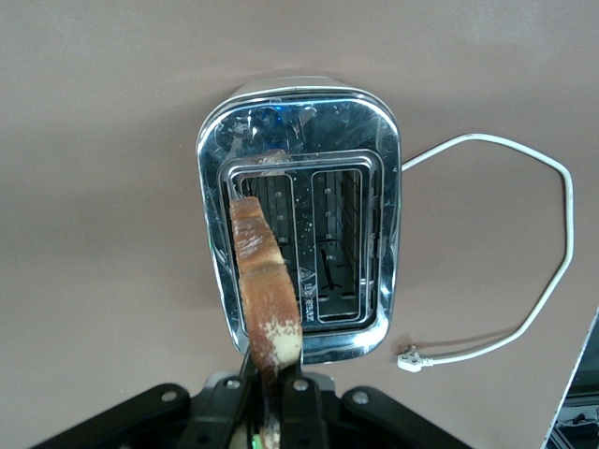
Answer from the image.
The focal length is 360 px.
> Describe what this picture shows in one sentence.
A gripper holds a slice of bread over a shiny two-slot toaster on a plain brownish surface, with the toaster's white power cord lying to the right.
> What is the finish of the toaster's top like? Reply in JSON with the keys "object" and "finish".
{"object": "toaster top", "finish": "shiny, reflective metal"}
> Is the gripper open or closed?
Closed on an object
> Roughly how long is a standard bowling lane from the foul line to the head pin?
About 18 metres (60 feet)
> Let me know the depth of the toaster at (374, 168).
About 0.265 m.
